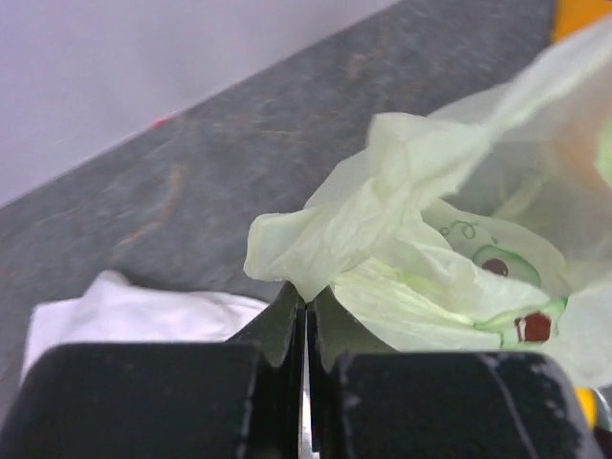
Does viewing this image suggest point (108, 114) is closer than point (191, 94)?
Yes

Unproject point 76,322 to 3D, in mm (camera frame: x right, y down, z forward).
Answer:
(-269, 105, 425)

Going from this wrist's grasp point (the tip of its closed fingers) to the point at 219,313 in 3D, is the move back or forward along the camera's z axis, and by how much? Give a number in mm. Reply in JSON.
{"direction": "forward", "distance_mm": 275}

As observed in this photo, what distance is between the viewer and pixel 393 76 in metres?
0.483

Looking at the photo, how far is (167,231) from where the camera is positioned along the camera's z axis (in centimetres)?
46.4

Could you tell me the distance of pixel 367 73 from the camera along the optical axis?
1.589 feet

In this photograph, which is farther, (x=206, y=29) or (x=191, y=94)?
(x=191, y=94)

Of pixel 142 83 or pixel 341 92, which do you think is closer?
pixel 142 83

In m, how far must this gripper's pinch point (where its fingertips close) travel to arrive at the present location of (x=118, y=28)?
0.330

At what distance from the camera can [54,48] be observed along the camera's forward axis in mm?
329

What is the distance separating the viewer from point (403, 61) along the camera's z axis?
0.485 meters

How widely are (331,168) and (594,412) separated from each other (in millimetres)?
386

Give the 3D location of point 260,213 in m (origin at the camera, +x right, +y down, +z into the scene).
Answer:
(-0.063, -0.021, 0.464)

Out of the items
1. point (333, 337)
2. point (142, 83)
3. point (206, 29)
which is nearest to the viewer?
point (333, 337)

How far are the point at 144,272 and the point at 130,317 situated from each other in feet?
0.218

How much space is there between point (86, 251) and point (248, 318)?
0.223 meters

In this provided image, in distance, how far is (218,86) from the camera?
0.478 meters

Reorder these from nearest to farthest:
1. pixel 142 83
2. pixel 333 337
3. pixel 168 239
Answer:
1. pixel 333 337
2. pixel 142 83
3. pixel 168 239

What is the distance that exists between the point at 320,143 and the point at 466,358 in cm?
45.6

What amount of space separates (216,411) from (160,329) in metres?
0.421

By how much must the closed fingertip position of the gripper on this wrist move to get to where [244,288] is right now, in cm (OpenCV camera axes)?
(-7.9, 5.0, 30.2)

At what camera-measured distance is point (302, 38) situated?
474 mm

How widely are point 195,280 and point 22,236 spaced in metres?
0.232

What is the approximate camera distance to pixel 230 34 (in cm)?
41.3

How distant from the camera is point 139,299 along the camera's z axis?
1.366 ft

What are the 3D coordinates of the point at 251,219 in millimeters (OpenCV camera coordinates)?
(-74, -14, 463)

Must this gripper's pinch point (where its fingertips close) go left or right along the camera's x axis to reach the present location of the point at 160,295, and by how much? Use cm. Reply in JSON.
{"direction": "left", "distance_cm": 16.9}
